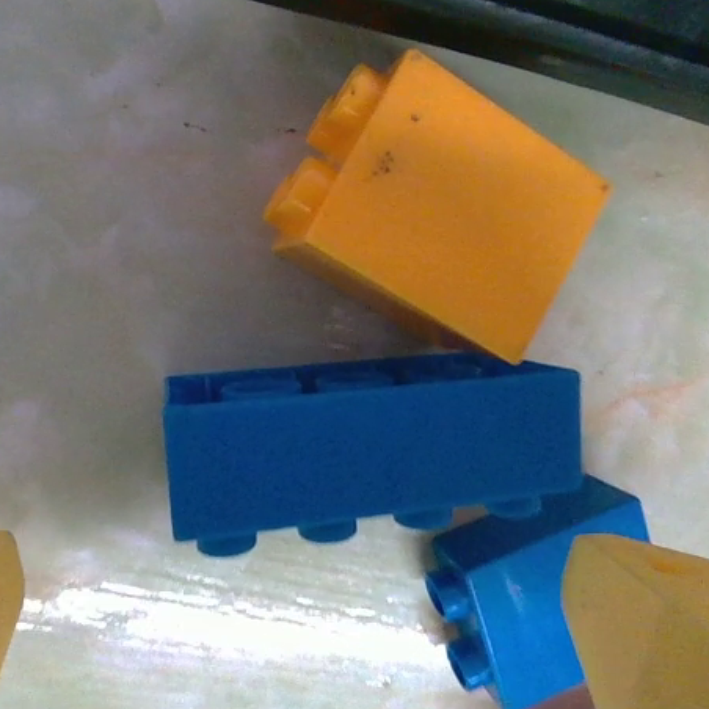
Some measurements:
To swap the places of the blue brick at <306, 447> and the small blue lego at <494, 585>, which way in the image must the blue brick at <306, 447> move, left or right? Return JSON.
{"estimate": "right"}
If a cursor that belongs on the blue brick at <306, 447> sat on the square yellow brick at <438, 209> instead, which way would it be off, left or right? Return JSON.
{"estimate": "right"}
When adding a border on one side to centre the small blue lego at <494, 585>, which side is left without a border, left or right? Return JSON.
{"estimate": "left"}
